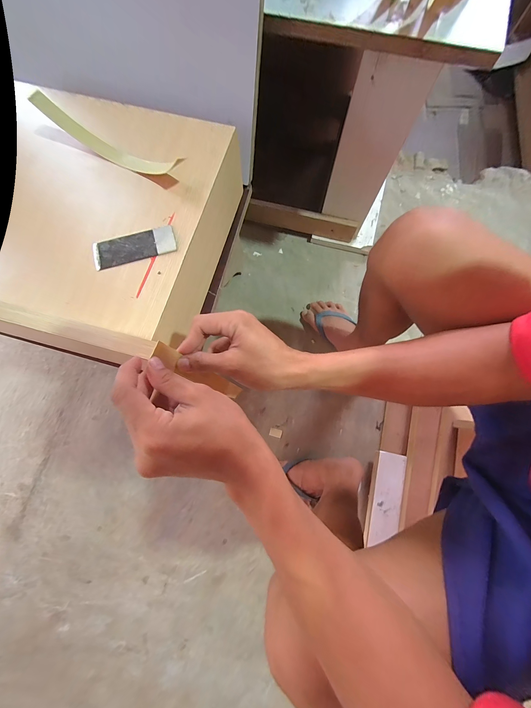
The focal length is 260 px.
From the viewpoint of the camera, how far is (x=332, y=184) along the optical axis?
0.668 m

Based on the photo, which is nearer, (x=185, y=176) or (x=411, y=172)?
(x=185, y=176)

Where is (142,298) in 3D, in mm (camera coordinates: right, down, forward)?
(-148, -66, 308)

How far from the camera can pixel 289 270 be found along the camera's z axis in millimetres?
814

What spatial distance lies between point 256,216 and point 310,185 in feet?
1.029

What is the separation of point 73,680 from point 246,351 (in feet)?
3.294

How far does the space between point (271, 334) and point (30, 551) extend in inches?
36.75

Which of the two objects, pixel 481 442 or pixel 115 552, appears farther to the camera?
pixel 115 552

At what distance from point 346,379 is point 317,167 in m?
0.955

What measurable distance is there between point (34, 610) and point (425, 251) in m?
1.147

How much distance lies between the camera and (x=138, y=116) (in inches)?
15.11

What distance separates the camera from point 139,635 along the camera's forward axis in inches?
25.52

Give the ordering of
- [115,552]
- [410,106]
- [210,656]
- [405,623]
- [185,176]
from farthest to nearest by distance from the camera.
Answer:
[115,552] > [210,656] > [410,106] > [185,176] > [405,623]

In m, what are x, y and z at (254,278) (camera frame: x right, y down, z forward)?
(-0.034, -0.235, 0.800)

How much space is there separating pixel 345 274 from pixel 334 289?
0.061 meters

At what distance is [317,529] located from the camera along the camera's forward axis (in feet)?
0.698

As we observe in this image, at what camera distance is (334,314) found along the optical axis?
0.725 m

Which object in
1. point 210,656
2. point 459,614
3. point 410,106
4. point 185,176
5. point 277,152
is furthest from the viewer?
point 277,152

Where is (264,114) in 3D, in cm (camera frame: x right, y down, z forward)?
(-0.4, -73.2, 78.7)

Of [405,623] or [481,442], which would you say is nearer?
[405,623]

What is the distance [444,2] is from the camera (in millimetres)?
287

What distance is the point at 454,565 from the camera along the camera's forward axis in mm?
284

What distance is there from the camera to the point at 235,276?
794 mm
